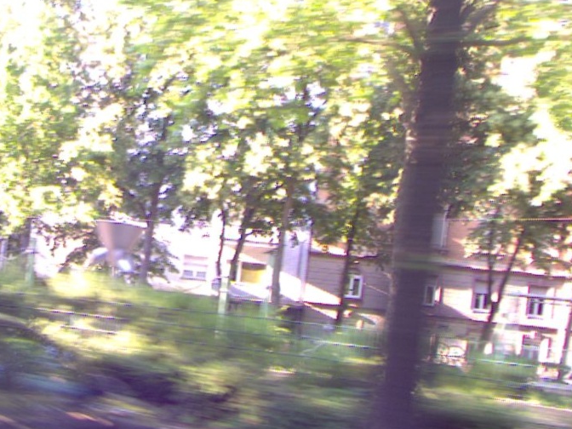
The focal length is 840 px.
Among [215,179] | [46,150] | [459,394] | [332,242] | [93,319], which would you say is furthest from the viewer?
[332,242]

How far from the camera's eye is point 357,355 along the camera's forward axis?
11020 mm

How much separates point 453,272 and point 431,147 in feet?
2.05

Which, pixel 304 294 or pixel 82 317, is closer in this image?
pixel 82 317

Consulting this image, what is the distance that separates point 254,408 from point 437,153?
619 cm

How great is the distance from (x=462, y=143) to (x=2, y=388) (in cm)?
262

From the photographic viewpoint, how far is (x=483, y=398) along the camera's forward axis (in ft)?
34.5

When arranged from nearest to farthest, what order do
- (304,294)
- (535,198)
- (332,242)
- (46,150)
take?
(46,150) < (535,198) < (332,242) < (304,294)

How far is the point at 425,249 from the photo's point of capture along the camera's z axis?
4.41m

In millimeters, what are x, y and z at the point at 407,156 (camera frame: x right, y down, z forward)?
(583, -270, 4553)

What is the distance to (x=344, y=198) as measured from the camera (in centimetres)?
4606

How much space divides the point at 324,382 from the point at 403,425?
6.53 m

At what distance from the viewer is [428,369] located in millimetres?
4395

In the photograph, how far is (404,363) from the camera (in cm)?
437

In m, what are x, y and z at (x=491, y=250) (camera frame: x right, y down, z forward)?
(9.69, 1.84, 44.36)

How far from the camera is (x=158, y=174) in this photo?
38021mm

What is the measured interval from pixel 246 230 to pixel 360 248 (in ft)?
24.7

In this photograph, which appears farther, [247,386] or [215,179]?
[215,179]

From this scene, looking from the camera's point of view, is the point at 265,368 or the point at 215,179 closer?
the point at 265,368

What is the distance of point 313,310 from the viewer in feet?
170

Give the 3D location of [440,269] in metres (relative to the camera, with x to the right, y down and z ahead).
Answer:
(0.74, 0.27, 4.45)

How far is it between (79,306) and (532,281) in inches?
1712

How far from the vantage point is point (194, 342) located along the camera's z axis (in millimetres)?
11345
